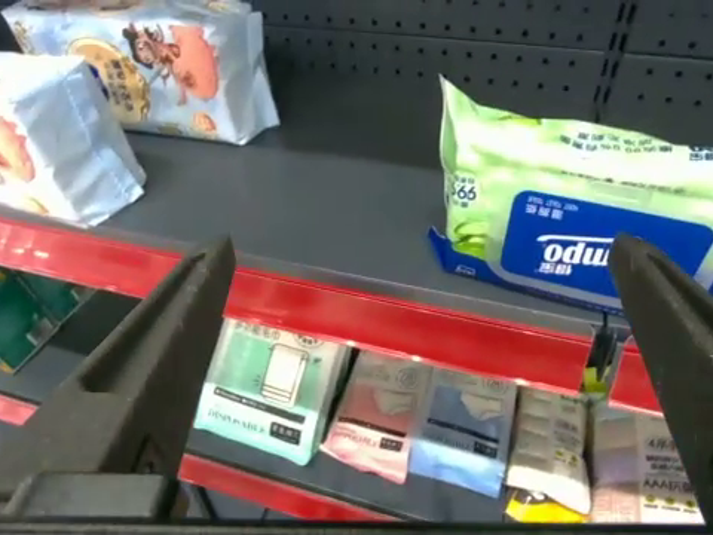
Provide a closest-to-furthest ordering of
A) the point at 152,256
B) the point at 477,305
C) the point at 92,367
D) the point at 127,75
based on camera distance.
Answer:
the point at 92,367 → the point at 477,305 → the point at 152,256 → the point at 127,75

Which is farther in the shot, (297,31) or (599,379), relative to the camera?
(297,31)

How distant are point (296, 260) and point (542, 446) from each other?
44.4cm

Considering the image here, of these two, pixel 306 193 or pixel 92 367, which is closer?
pixel 92 367

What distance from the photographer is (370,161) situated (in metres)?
0.42

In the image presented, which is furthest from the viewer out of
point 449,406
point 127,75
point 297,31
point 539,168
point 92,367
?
point 449,406

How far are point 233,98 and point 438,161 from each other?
0.18m

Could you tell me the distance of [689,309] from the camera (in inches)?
3.77

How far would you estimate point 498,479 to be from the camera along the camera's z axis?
1.935 feet

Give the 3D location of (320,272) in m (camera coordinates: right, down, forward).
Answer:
(-0.024, 0.004, 0.324)

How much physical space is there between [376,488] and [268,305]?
15.46 inches

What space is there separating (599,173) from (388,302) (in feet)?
0.46

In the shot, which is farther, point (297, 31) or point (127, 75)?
point (297, 31)

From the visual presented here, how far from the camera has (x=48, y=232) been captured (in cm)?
38.5

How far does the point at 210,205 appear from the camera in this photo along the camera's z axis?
0.39m

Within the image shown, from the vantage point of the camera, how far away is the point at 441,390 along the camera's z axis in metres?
0.66

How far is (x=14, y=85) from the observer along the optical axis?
31.5cm

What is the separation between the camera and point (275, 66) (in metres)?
0.54

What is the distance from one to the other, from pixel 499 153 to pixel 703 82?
0.32 meters

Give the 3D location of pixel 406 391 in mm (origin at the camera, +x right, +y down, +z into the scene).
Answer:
(67, 169, 667)

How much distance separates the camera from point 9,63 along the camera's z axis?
13.22 inches

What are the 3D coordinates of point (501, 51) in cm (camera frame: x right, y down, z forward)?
(14.0, -21.0, 47.0)

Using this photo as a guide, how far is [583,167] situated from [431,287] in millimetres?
114
